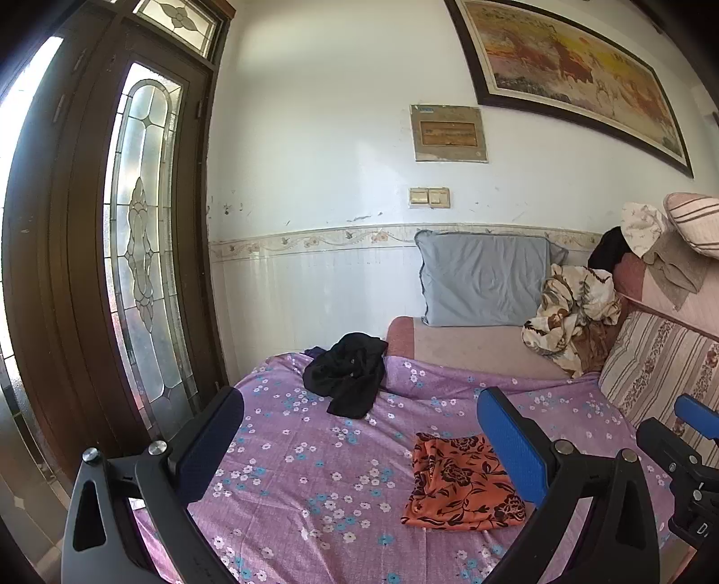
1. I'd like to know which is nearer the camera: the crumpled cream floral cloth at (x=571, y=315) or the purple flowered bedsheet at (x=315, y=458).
The purple flowered bedsheet.
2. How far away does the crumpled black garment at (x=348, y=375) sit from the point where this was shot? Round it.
35 inches.
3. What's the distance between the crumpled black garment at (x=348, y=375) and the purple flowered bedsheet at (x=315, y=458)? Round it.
13 inches.
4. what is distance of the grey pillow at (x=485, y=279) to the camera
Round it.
39 inches.
